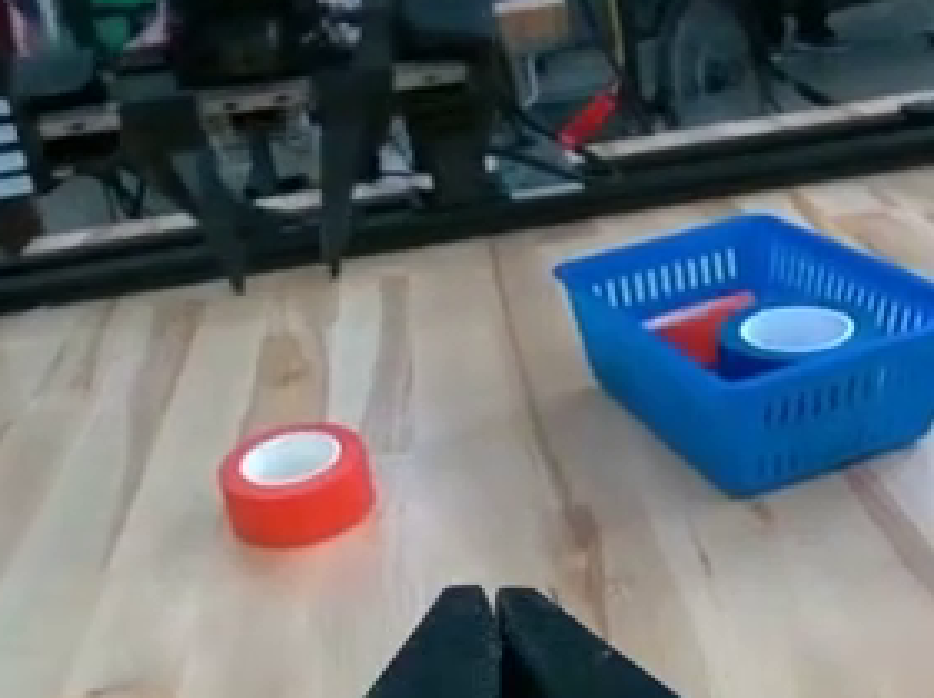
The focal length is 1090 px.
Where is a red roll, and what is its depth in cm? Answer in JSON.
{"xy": [294, 473], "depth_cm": 44.8}
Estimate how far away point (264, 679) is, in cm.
36.9
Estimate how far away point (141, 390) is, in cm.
59.9
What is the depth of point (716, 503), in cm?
41.8
